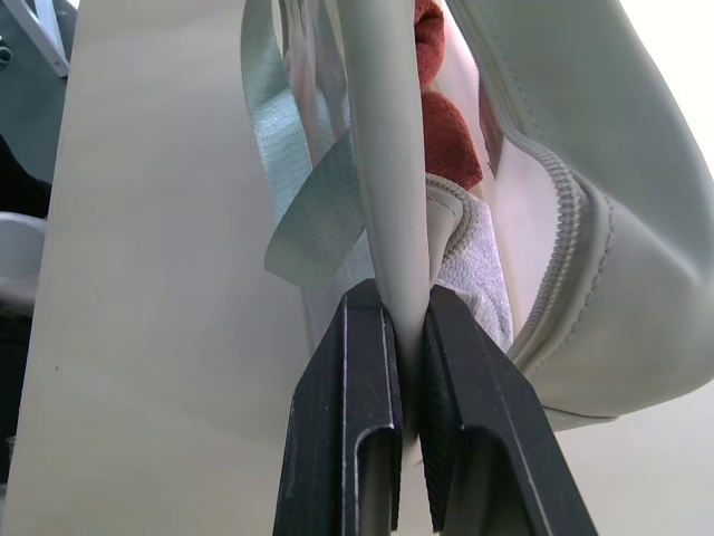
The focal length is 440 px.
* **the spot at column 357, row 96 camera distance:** 7.2 centimeters
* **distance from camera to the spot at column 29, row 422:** 21.3 centimeters
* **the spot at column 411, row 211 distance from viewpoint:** 7.2 centimeters
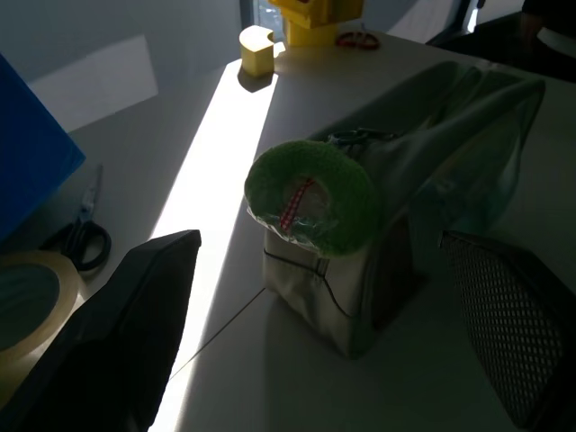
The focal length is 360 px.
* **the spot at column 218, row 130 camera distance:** 51.7 centimeters
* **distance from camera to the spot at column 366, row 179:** 18.0 centimeters
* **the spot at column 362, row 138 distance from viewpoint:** 20.6 centimeters
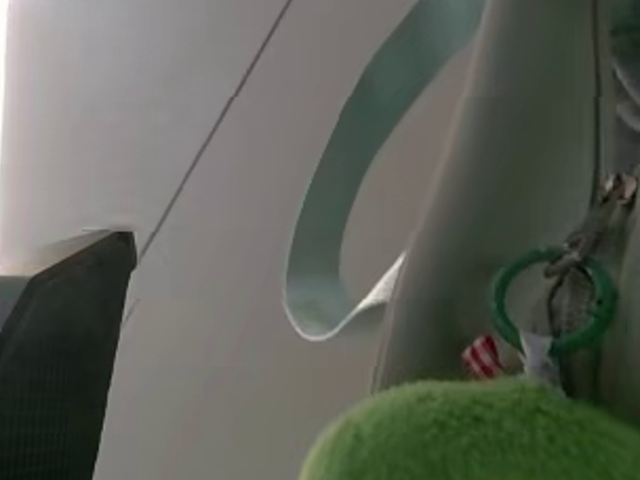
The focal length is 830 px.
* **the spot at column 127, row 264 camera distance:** 10.4 centimeters
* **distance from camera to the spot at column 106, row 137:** 42.4 centimeters
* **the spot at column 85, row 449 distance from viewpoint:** 8.5 centimeters
